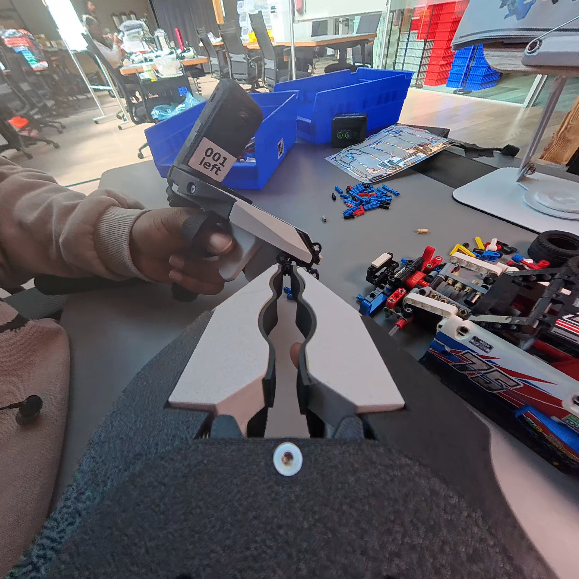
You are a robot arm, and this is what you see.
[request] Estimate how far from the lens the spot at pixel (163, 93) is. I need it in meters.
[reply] 2.152 m from the camera.
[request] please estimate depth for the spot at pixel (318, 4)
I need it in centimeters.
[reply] Looks like 215.5 cm.
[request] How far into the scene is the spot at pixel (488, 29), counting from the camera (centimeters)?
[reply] It's roughly 28.8 cm from the lens.
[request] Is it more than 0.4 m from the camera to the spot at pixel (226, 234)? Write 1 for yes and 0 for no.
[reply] 0
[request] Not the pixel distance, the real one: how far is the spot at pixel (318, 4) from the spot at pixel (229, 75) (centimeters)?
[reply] About 231.0 cm.
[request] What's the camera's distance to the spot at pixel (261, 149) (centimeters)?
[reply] Its depth is about 40.5 cm.
